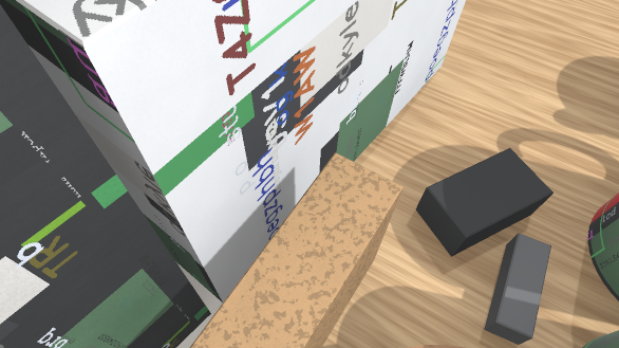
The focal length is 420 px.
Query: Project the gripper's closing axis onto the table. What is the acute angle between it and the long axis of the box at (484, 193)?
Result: 28°
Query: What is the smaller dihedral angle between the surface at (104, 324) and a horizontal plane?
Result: 90°
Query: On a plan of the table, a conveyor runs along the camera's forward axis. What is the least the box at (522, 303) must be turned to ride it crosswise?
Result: 65°
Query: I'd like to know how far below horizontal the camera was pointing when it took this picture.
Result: 56°
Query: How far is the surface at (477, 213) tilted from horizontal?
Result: 0°
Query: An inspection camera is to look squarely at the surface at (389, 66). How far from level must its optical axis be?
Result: 0°
